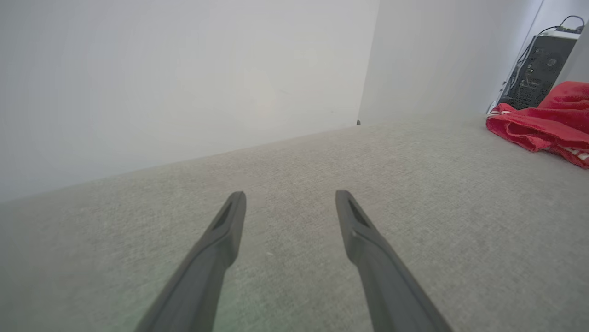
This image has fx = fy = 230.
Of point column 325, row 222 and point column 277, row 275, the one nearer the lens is point column 277, row 275.
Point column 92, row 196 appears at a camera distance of 19.9 centimetres.
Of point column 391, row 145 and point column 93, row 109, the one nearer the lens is point column 391, row 145.
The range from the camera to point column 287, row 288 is 12.1 centimetres.
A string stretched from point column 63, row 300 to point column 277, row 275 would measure 11.5 centimetres.
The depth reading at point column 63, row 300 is 11.3 centimetres.
